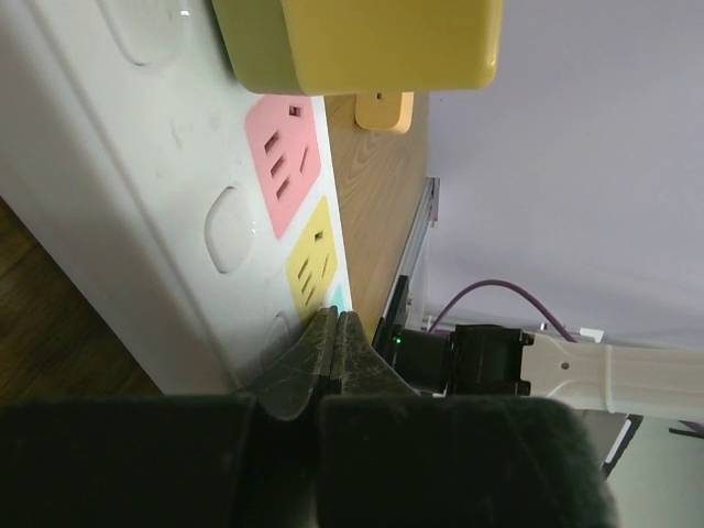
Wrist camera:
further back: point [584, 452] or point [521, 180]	Point [521, 180].
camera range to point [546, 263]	724 mm.
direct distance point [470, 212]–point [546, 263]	161 mm.
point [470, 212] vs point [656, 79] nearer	Point [656, 79].
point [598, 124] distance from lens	547 mm.
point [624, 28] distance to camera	475 mm.
